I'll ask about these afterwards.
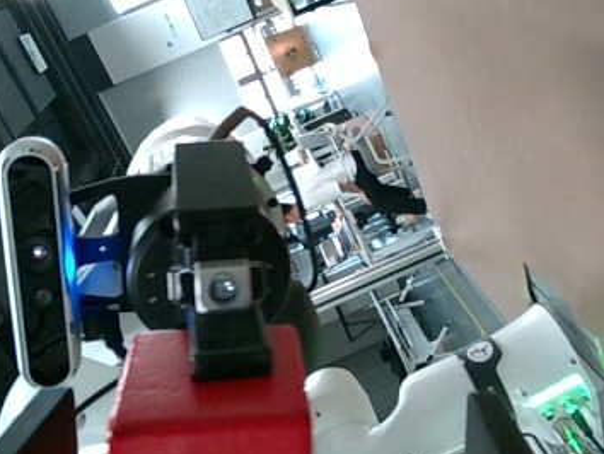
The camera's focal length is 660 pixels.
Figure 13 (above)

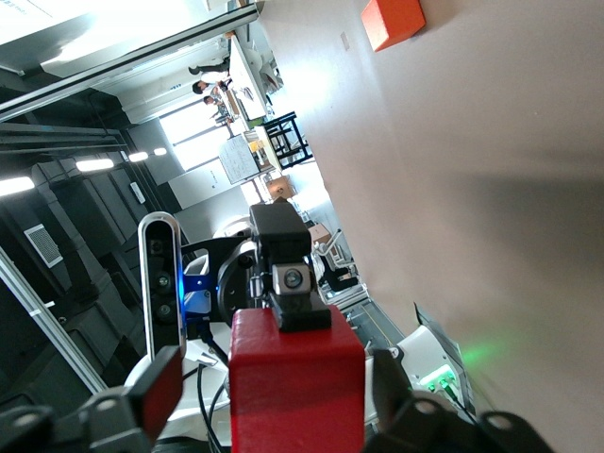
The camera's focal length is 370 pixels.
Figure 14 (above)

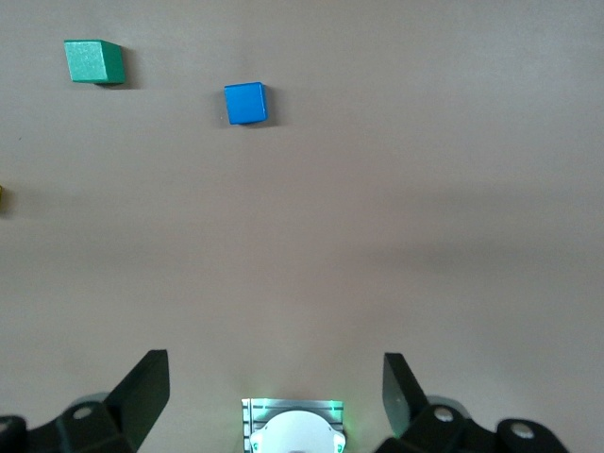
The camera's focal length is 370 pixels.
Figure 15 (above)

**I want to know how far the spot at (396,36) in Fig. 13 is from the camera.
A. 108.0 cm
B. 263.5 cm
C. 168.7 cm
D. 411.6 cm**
A

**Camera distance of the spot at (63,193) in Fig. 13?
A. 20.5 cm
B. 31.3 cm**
B

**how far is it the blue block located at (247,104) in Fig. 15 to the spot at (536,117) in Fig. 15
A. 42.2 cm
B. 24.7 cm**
A

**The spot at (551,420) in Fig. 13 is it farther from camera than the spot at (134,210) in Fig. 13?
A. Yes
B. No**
A

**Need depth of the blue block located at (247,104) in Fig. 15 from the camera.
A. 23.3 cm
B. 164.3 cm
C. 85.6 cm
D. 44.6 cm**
D

